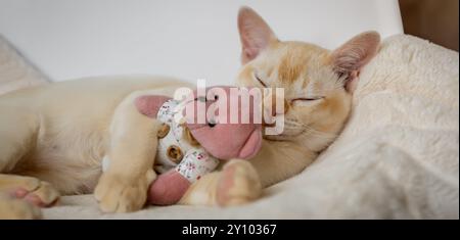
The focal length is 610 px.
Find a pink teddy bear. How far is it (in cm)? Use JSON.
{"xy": [195, 141], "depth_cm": 59.3}
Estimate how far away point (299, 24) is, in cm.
79.9
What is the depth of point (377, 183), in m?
0.479
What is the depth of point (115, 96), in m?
0.726
